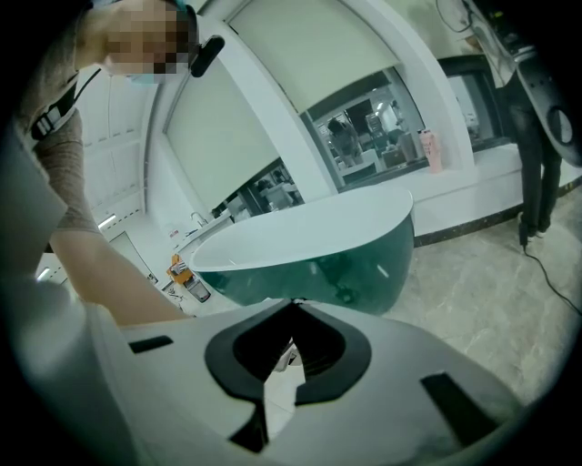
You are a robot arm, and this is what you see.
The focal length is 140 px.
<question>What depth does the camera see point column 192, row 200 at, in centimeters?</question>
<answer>168.3</answer>
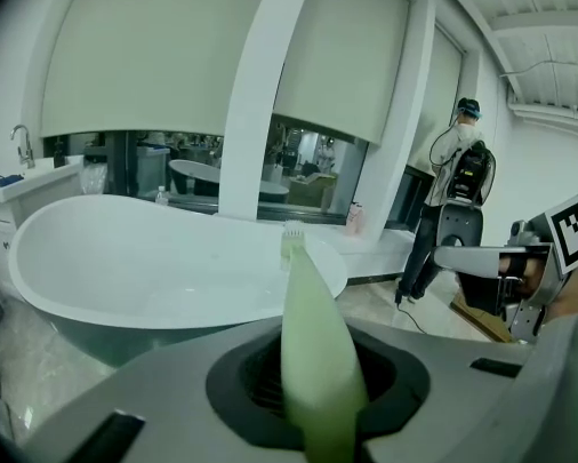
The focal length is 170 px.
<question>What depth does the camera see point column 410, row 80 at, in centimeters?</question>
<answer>72.5</answer>
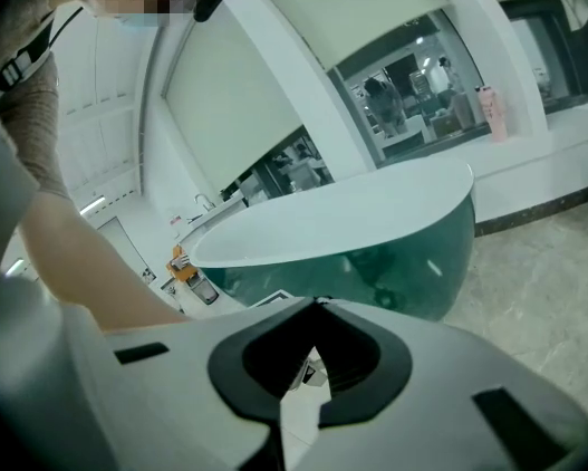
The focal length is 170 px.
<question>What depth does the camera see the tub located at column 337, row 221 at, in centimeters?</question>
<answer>87.8</answer>
